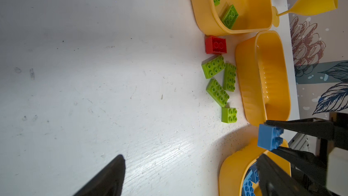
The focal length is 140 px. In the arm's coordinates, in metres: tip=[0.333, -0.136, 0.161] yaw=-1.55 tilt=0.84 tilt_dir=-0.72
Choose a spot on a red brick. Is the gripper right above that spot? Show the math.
Red brick: pixel (216, 45)
Where the gripper would land: (130, 126)
Offset right in the image ≈ 0.168 m
Offset up in the image ≈ 0.149 m
Image right, in the arm's axes = (cos(yaw), sin(yaw)) = (cos(-1.55), sin(-1.55)) = (0.021, -1.000)
Image up, in the arm's axes = (-sin(yaw), cos(yaw)) = (1.000, 0.021)
Move = offset right × image right + offset up × image up = 0.168 × (0.021, -1.000) + 0.149 × (1.000, 0.021) = (0.153, -0.165) m
New position = tip + move = (0.333, -0.136) + (0.153, -0.165) = (0.486, -0.301) m
Length of the move = √(0.153² + (-0.165)²) = 0.225 m
Lined up (within 0.02 m)? 0.225 ≥ 0.02, so no
